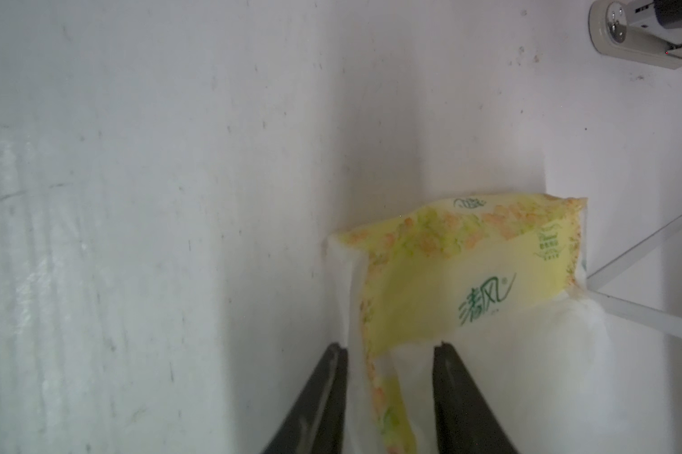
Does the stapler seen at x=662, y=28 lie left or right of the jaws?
right

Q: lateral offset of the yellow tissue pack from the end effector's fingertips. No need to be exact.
right: 34 mm

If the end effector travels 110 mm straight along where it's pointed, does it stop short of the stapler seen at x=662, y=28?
yes

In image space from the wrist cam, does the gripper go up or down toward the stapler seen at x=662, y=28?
up

